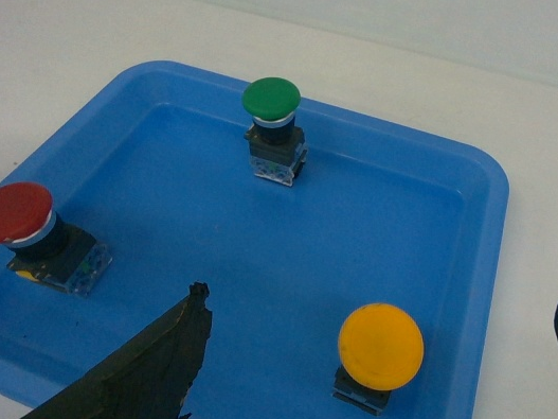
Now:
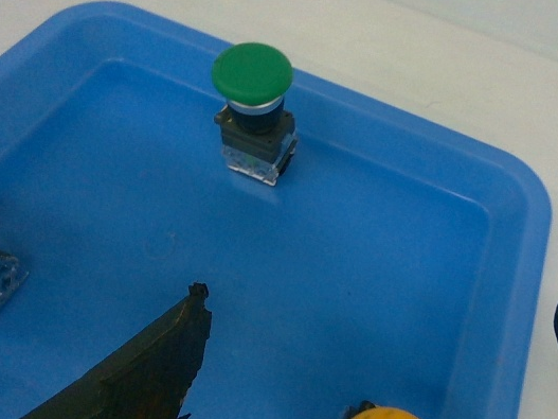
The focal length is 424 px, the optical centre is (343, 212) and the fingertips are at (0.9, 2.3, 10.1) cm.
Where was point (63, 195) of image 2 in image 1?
[133, 202]
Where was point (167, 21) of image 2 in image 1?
[202, 71]
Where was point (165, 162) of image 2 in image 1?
[206, 175]
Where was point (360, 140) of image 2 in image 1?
[357, 148]
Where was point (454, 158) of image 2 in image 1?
[431, 154]
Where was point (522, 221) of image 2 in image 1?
[486, 197]
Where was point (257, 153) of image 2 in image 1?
[277, 159]
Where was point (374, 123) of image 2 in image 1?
[367, 133]
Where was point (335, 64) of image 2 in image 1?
[334, 93]
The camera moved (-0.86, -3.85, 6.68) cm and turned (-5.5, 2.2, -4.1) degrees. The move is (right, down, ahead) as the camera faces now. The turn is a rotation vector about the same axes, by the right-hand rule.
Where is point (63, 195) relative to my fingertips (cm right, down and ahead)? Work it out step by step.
In image 1: (133, 202)
Lens distortion: small
Corrected for the turn = (133, 202) rotated by (5.5, -2.2, 4.1) degrees = (113, 144)
Parallax in y = 144 − 195 = -51 px
Pixels from centre = 144 − 212 = -68 px
Depth = (focal length × move down − pixels from centre × move ahead) / parallax = (424 × (-3.85) − (-68) × 6.68) / (-51) = (-1632.4 − (-454.24)) / (-51) = -1178.16 / (-51) = 23.1 cm
Right of the camera ≈ -15.4 cm
Down from the camera ≈ -1.0 cm
Offset = (right, down, depth) − fingertips = (-15.4, -1.0, 23.1) − (0.9, 2.3, 10.1) = (-16.3, -3.3, 13.0) cm
Between the fingers? no
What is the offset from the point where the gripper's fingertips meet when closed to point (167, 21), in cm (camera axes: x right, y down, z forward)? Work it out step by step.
In image 1: (202, 71)
Lens distortion: small
Corrected for the turn = (202, 71) rotated by (5.5, -2.2, 4.1) degrees = (190, 11)
Parallax in x = 190 − 167 = 23 px
Pixels from centre = 190 − 343 = -153 px
Depth = (focal length × move right − pixels from centre × move ahead) / parallax = (424 × (-0.86) − (-153) × 6.68) / 23 = (-364.64 − (-1022.04)) / 23 = 657.4 / 23 = 28.6 cm
Right of the camera ≈ -11.9 cm
Down from the camera ≈ -13.0 cm
Offset = (right, down, depth) − fingertips = (-11.9, -13.0, 28.6) − (0.9, 2.3, 10.1) = (-12.8, -15.3, 18.5) cm
Between the fingers? no
